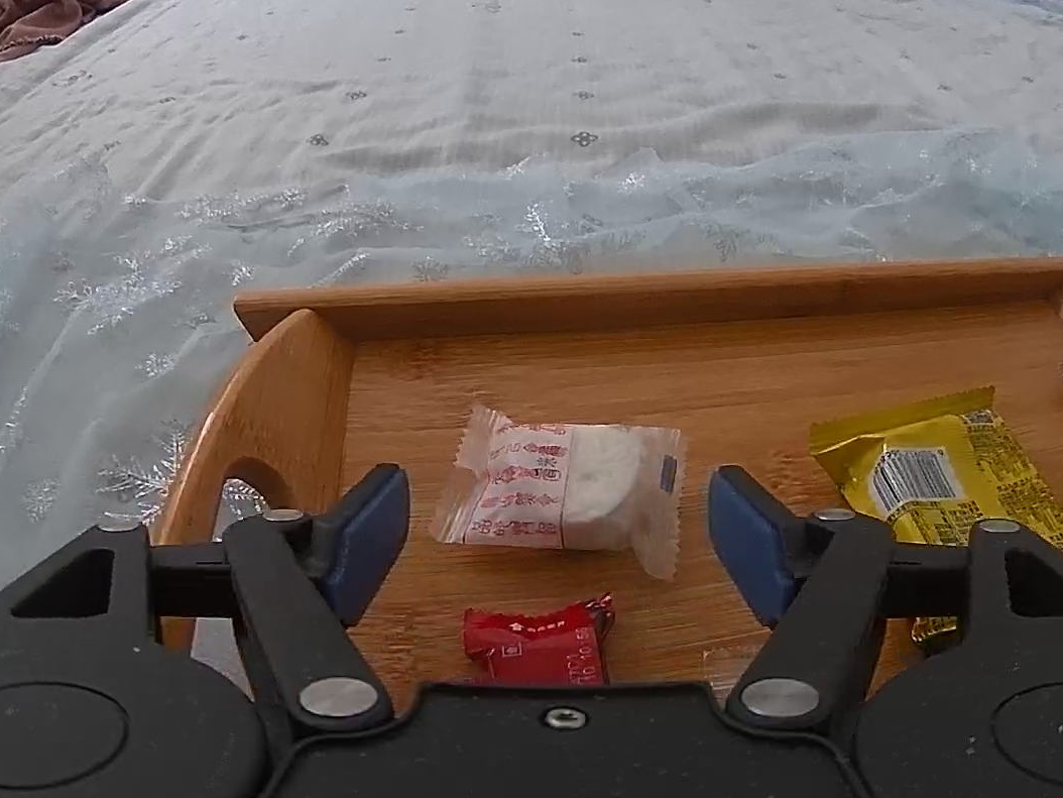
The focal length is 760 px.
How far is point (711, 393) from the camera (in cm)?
24.4
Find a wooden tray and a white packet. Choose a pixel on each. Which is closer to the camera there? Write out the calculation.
Wooden tray: at (347, 382), depth: about 24.2 cm
White packet: at (538, 487), depth: about 18.8 cm
Depths: 18.8 < 24.2
Answer: white packet
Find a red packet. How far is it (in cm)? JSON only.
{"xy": [560, 647], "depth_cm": 15.5}
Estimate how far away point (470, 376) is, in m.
0.248
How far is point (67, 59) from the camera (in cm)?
60.2
